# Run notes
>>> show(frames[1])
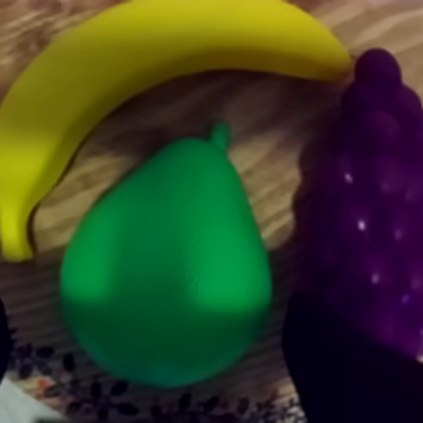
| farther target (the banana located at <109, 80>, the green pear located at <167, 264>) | the banana |
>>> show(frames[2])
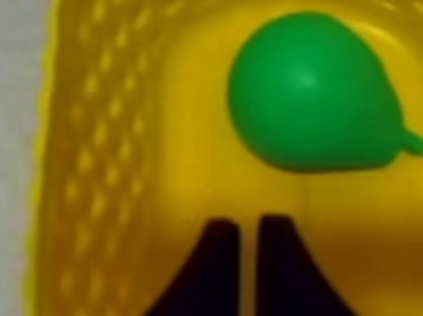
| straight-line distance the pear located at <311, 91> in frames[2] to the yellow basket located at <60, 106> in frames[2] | 9 cm |
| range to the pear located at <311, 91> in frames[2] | 25 cm |
